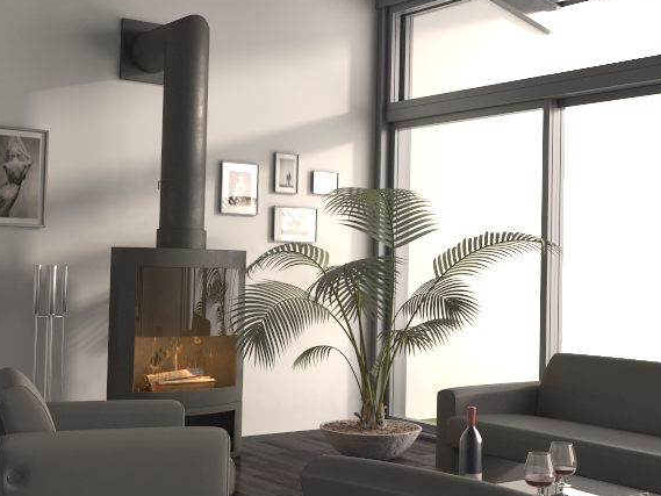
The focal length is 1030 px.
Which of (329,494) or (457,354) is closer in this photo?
(329,494)

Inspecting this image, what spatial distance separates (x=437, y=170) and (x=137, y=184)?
2.52m

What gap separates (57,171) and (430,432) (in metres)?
3.04

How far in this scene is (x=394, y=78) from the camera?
7528 millimetres

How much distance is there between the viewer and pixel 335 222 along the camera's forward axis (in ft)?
24.3

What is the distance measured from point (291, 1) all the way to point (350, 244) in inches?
69.9

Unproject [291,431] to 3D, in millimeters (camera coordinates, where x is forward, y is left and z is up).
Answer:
(7184, 273, -1272)

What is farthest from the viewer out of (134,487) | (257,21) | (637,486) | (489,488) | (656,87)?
(257,21)

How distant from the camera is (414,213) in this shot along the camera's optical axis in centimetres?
630

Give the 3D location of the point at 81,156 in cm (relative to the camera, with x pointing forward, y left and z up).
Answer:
(630, 151, 56)

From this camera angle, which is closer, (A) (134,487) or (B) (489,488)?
(B) (489,488)

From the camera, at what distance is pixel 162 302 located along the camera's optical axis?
584 centimetres

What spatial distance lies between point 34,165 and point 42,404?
2654mm

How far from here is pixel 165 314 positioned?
5.84 m

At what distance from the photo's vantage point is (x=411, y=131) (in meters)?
7.82

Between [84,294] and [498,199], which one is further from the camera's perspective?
[498,199]

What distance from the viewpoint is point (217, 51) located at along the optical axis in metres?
6.84

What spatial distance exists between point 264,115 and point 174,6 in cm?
95

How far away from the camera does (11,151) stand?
604 centimetres

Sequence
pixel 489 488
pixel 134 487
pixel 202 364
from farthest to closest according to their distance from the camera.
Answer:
1. pixel 202 364
2. pixel 134 487
3. pixel 489 488

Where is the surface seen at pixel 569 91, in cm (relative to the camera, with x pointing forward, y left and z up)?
(610, -143, 94)

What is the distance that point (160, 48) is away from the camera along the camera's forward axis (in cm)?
614

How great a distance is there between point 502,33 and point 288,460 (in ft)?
13.5
